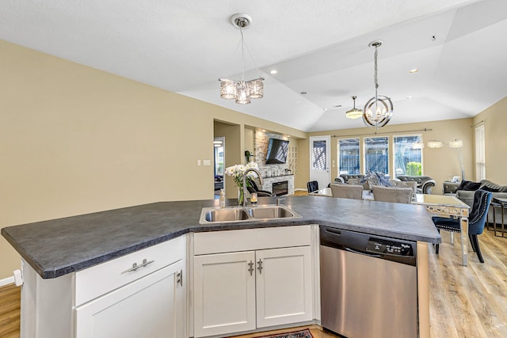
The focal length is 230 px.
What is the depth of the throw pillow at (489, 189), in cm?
452.0
